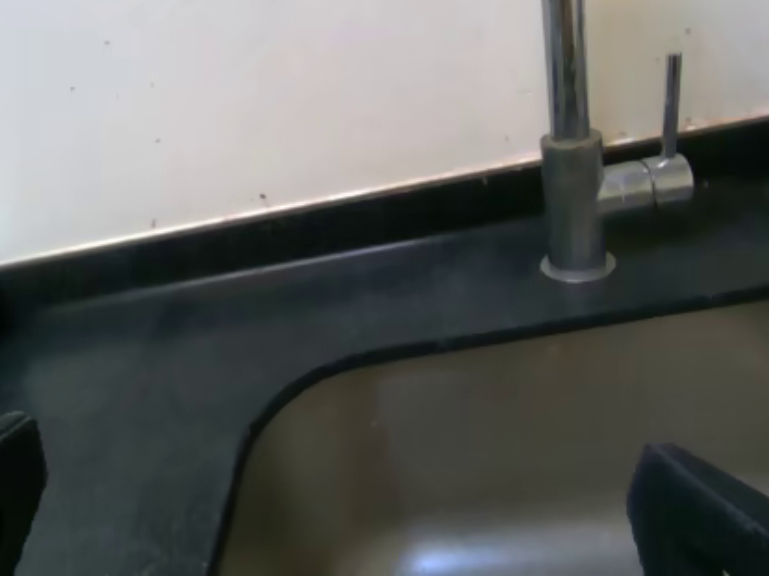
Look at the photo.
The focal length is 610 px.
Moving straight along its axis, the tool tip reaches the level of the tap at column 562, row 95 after 29 cm.
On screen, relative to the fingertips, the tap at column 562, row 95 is higher.
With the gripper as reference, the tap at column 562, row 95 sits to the right.
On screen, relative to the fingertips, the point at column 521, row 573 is lower.
